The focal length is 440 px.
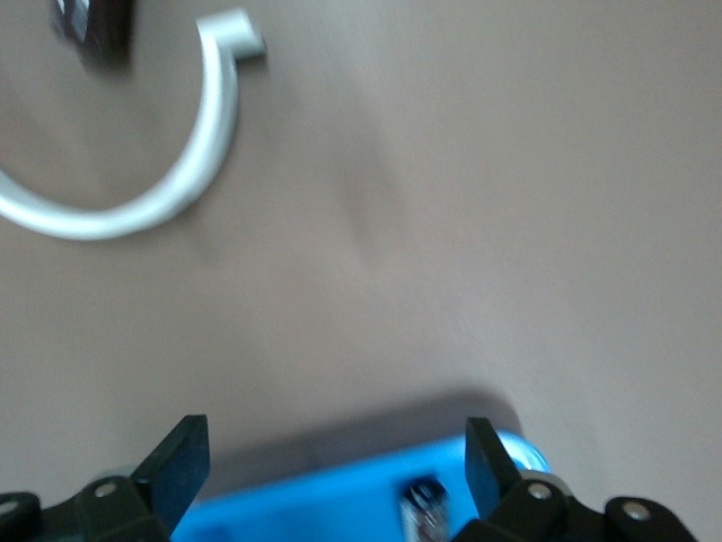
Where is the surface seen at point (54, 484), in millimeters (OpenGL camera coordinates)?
(-210, -142, -294)

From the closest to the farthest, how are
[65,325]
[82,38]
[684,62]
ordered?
[82,38] < [684,62] < [65,325]

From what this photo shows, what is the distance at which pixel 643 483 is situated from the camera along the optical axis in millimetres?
289

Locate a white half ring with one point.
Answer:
(166, 197)

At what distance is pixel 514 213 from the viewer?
254 millimetres

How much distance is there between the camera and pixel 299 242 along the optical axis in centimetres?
25.8

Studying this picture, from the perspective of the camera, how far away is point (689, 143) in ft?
0.802

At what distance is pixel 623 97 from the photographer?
9.45 inches

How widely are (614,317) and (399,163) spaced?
161 mm

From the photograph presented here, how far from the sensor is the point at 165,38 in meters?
0.236

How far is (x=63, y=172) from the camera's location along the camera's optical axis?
0.824ft

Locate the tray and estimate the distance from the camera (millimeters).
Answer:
[337,501], 292 millimeters

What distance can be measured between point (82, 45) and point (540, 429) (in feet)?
1.117

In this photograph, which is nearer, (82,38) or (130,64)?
(82,38)

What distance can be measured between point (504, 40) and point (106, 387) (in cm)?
31.6

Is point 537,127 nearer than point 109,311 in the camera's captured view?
Yes

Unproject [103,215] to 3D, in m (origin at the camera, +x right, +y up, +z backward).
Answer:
(-0.142, 0.033, -0.235)

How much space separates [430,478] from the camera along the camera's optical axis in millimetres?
285

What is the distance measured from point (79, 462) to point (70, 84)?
238 mm
